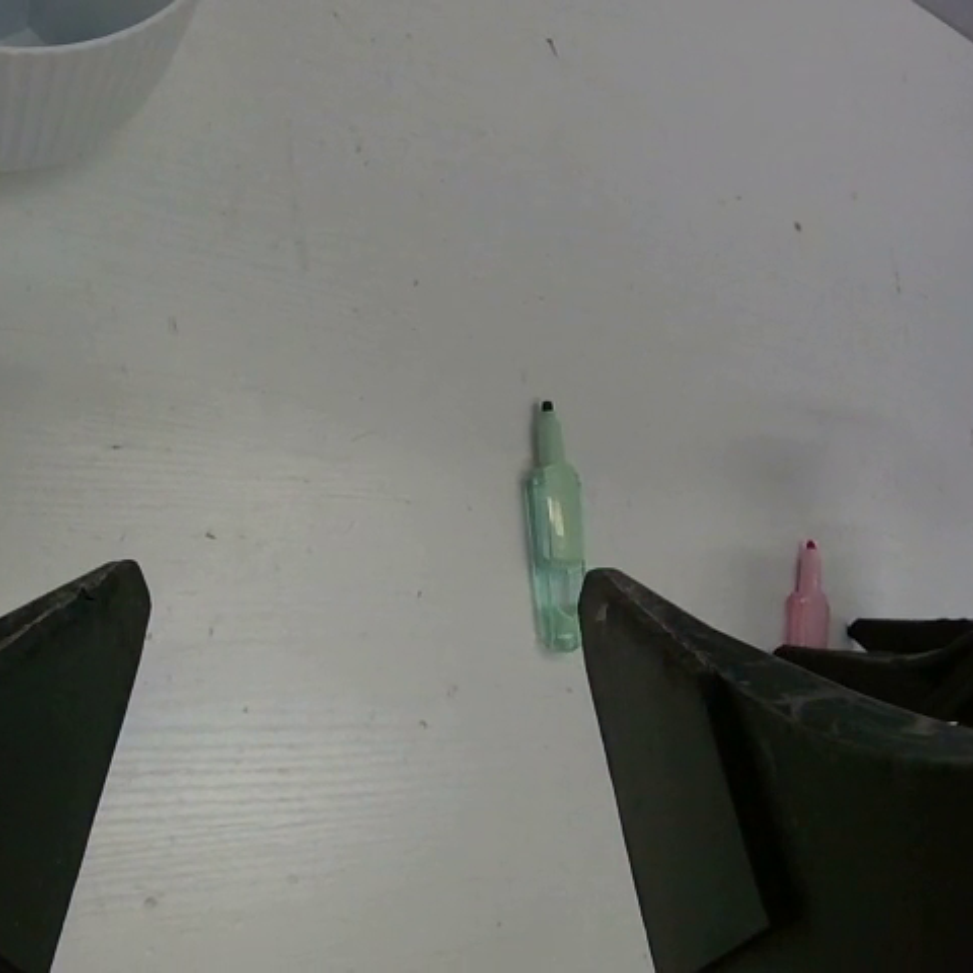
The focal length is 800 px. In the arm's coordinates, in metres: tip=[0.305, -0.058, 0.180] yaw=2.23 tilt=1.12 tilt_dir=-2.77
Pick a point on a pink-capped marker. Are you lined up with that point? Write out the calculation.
Pink-capped marker: at (805, 607)
Going straight down, the gripper lands at: (150, 600)
Gap right in the picture ≈ 0.370 m
Gap up in the picture ≈ 0.002 m
Picture right, in the arm's axes = (cos(yaw), sin(yaw)) = (cos(2.23), sin(2.23)) = (-0.612, 0.790)
Picture up, in the arm's axes = (-sin(yaw), cos(yaw)) = (-0.790, -0.612)
Move = gap right × picture right + gap up × picture up = 0.370 × (-0.612, 0.790) + 0.002 × (-0.790, -0.612) = (-0.228, 0.291) m
Target = tip + move = (0.305, -0.058) + (-0.228, 0.291) = (0.077, 0.233) m
Length of the move = √((-0.228)² + 0.291²) = 0.370 m
Lined up (within 0.02 m)? 0.370 ≥ 0.02, so no
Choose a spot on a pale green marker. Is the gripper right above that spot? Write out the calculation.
Pale green marker: at (554, 497)
Going straight down, the gripper lands at: (150, 600)
Gap right in the picture ≈ 0.180 m
Gap up in the picture ≈ 0.051 m
Picture right, in the arm's axes = (cos(yaw), sin(yaw)) = (cos(2.23), sin(2.23)) = (-0.612, 0.790)
Picture up, in the arm's axes = (-sin(yaw), cos(yaw)) = (-0.790, -0.612)
Move = gap right × picture right + gap up × picture up = 0.180 × (-0.612, 0.790) + 0.051 × (-0.790, -0.612) = (-0.150, 0.111) m
Target = tip + move = (0.305, -0.058) + (-0.150, 0.111) = (0.155, 0.053) m
Length of the move = √((-0.150)² + 0.111²) = 0.187 m
Lined up (within 0.02 m)? 0.187 ≥ 0.02, so no
